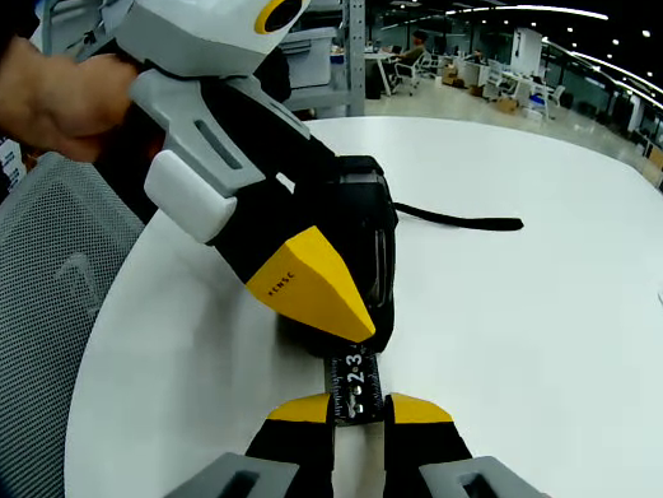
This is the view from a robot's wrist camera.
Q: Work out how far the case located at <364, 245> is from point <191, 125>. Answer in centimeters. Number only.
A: 8.2
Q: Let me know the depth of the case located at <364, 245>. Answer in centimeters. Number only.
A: 11.1
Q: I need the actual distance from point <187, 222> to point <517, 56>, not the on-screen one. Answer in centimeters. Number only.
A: 605.5
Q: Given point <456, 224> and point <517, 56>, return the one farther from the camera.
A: point <517, 56>
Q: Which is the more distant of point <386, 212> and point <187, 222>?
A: point <386, 212>
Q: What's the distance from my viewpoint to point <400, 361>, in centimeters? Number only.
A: 14.0
